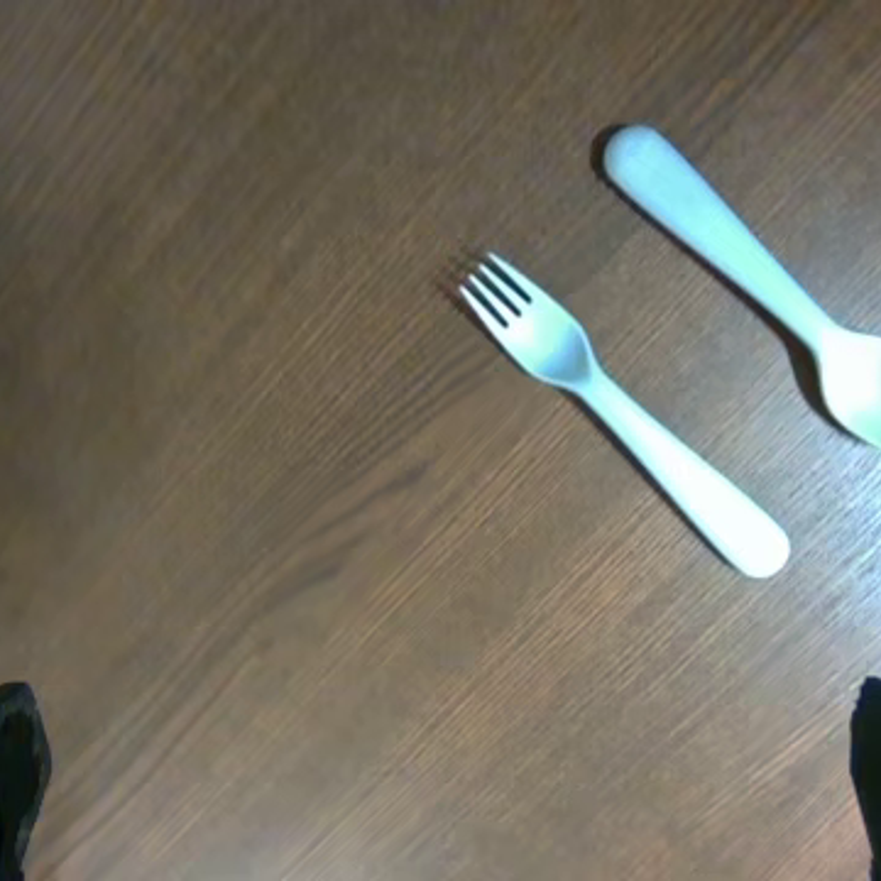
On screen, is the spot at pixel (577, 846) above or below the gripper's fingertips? Below.
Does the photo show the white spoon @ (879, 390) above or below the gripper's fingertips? Above.
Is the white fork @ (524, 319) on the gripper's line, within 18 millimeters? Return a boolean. False
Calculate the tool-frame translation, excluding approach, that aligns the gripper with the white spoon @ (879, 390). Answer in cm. Right by 16.2 centimeters, down by 3.2 centimeters.
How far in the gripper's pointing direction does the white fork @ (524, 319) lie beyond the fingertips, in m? 0.214 meters.
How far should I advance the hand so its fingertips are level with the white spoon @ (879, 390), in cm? 19.7 centimeters.
